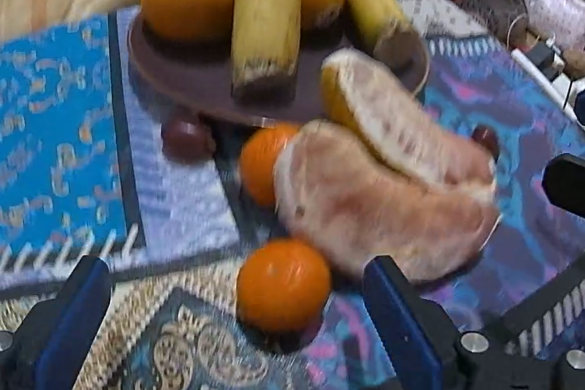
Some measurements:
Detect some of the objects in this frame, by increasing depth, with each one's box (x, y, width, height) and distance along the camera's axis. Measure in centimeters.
- large orange fruit: [236, 239, 95, 94], 12.4 cm
- peeled pomelo segment: [274, 121, 227, 161], 14.0 cm
- large orange fruit: [239, 123, 61, 84], 16.1 cm
- peeled pomelo segment: [321, 48, 174, 152], 16.4 cm
- dark red grape: [161, 110, 55, 54], 18.7 cm
- dark red grape: [471, 125, 29, 36], 20.0 cm
- brown plate: [128, 15, 302, 112], 22.3 cm

